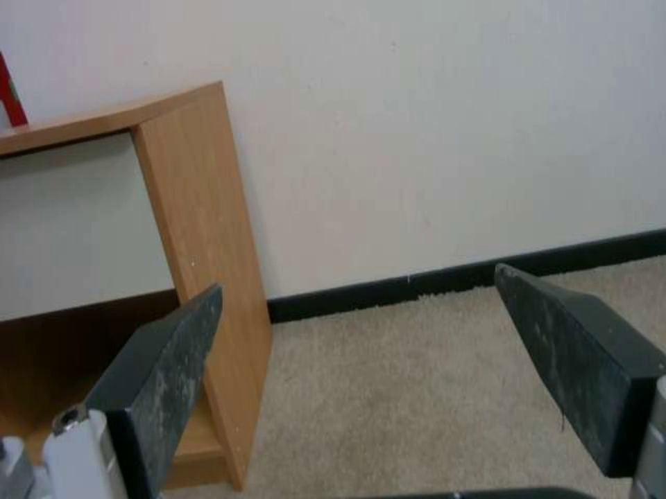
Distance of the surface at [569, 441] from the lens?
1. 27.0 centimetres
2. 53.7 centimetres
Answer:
2
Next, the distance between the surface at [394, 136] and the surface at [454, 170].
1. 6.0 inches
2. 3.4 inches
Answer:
1
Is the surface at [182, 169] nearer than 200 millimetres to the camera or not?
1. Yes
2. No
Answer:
2
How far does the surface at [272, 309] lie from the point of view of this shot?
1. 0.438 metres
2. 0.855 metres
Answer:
2
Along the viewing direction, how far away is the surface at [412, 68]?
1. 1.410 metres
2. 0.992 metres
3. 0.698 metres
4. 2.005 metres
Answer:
3
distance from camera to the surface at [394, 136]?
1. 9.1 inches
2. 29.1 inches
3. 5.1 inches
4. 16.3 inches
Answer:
2
